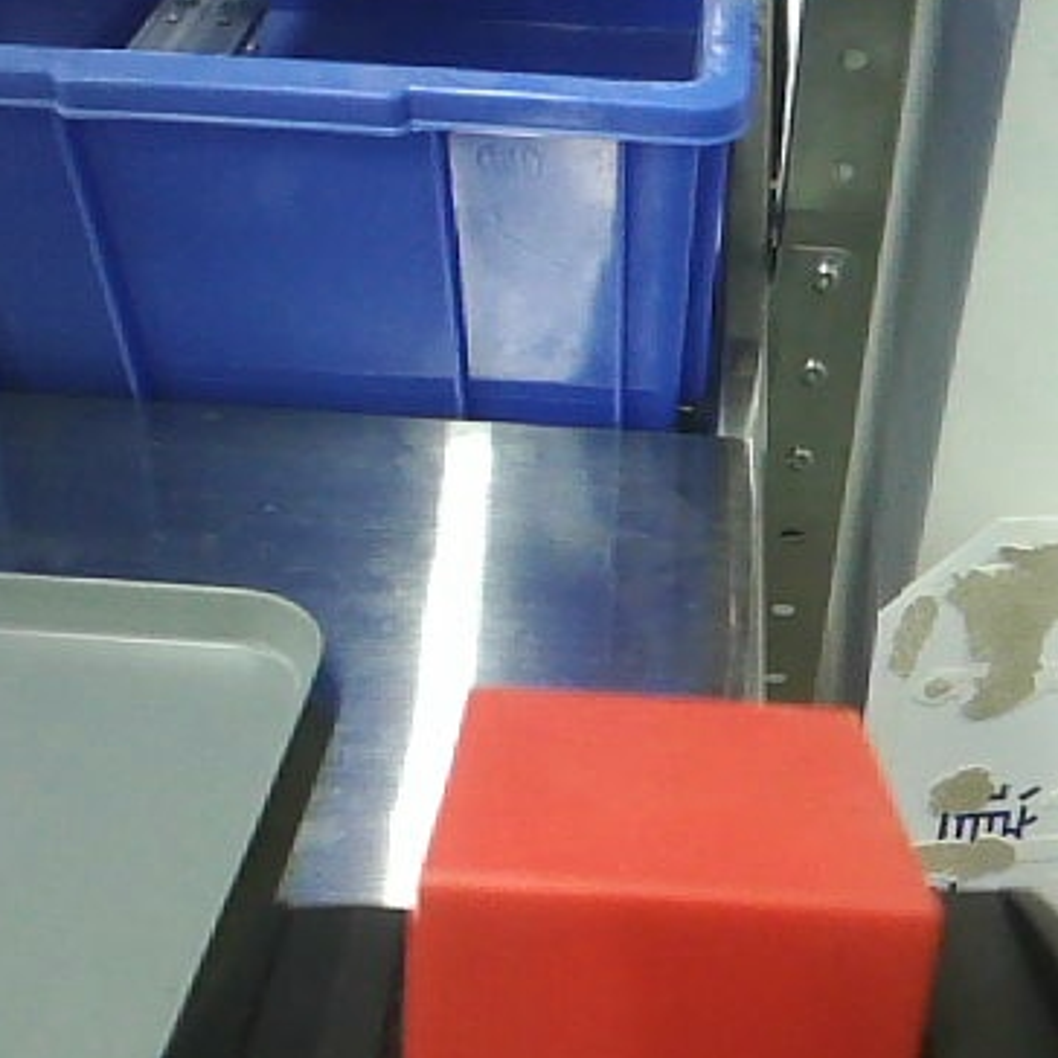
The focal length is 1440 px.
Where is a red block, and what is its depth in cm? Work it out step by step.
Pixel: (678, 928)
Edges: (409, 994), (923, 1024)
Span in pixels = sqrt((923 - 409)^2 + (1024 - 994)^2) = 515 px
True span: about 3.2 cm
Depth = focal length * true span / span in pixels = 1440 * 3.2 / 515 = 8.9 cm
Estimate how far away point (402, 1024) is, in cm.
9.8
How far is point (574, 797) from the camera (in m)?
0.100
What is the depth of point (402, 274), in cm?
55.6
